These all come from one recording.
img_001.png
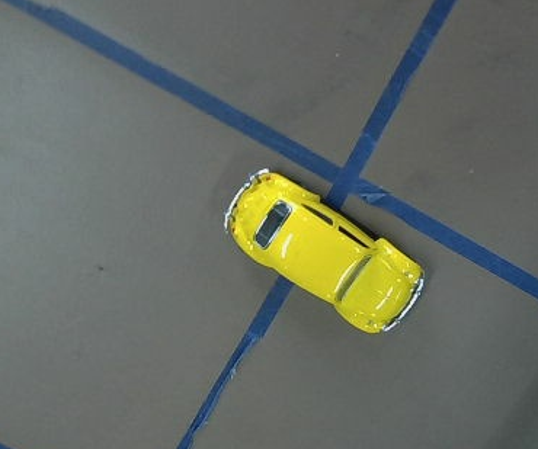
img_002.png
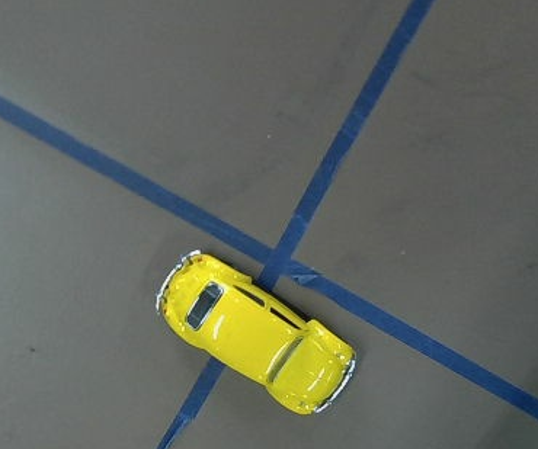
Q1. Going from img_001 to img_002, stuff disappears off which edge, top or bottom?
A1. Bottom

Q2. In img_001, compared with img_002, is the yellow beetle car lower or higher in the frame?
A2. Higher

